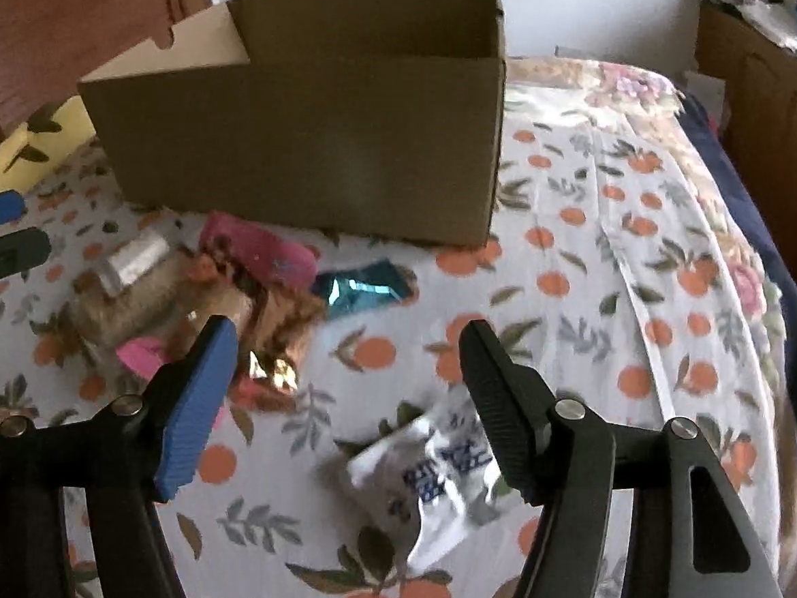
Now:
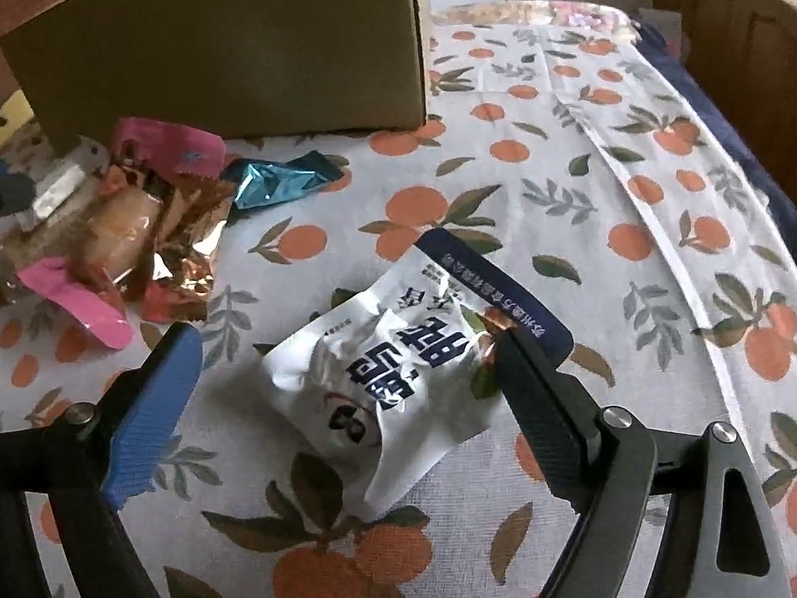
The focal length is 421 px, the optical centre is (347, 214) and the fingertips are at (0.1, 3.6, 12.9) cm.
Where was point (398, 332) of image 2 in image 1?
[440, 451]
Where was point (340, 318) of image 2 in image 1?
[401, 437]
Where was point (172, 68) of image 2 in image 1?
[261, 161]
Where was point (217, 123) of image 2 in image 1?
[298, 215]
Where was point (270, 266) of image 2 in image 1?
[347, 372]
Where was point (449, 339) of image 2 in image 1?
[476, 455]
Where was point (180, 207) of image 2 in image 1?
[274, 315]
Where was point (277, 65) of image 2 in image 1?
[365, 179]
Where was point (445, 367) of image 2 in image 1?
[470, 475]
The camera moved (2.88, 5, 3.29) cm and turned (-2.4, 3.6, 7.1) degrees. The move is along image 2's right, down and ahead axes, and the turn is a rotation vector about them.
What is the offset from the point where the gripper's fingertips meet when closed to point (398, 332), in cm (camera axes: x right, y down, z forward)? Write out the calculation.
Same point in image 1: (440, 451)
Lens distortion: too large to triangulate
Depth by eye ~ 12.2 cm
Right of the camera ~ 1.5 cm
Down from the camera ~ 3.6 cm
From the fingertips = (right, down, depth) - fingertips = (1.5, 3.6, 12.2) - (0.1, 3.6, 12.9) = (1.4, 0.0, -0.7) cm
If I closed now, would that point be between the fingertips? yes
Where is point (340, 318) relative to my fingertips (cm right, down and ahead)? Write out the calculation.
Same point in image 1: (401, 437)
Lens distortion: too large to triangulate
Depth by eye ~ 13.1 cm
Right of the camera = (x - centre x) * depth / focal length = (340 - 347) * 13.1 / 421 = -0.2 cm
Down from the camera = (y - centre y) * depth / focal length = (318 - 214) * 13.1 / 421 = 3.2 cm
From the fingertips = (right, down, depth) - fingertips = (-0.2, 3.2, 13.1) - (0.1, 3.6, 12.9) = (-0.3, -0.4, 0.2) cm
If I closed now, would that point be between the fingertips? yes
